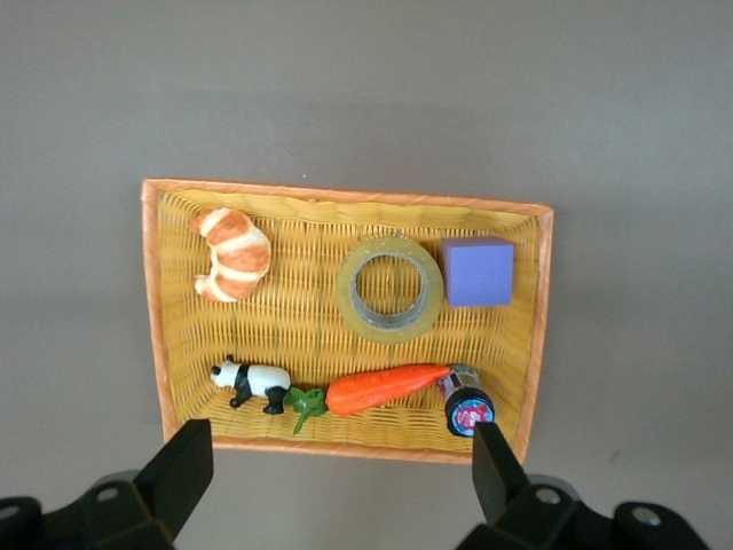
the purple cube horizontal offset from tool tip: 4.5 inches right
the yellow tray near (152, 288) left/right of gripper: left
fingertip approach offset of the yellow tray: 10.9 inches
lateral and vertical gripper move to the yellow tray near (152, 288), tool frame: 8.1 inches left, 1.2 inches up
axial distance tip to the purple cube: 10.7 inches
